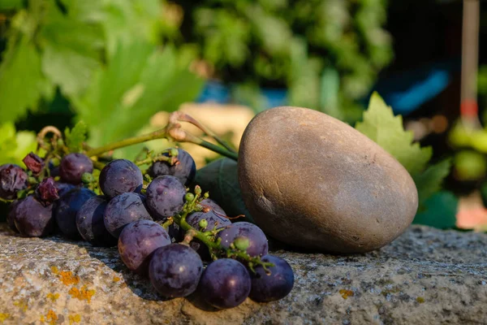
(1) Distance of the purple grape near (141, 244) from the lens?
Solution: 26.9 centimetres
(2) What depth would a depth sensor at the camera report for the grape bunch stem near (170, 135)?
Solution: 33.2 centimetres
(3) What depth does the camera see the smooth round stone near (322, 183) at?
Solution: 29.6 centimetres
